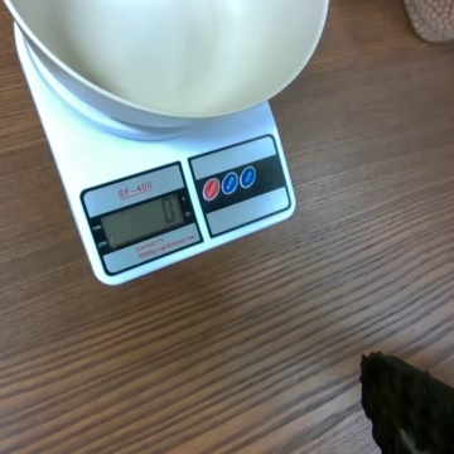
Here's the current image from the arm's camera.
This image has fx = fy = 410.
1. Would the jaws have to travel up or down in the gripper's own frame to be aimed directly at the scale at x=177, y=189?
Shift down.
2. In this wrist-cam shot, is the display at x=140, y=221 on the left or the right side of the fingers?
Easy: left.
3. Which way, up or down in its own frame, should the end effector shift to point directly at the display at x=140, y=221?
It's down.
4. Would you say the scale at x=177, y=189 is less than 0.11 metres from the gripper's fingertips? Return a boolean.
False
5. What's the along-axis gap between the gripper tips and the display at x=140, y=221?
It's 0.162 metres.
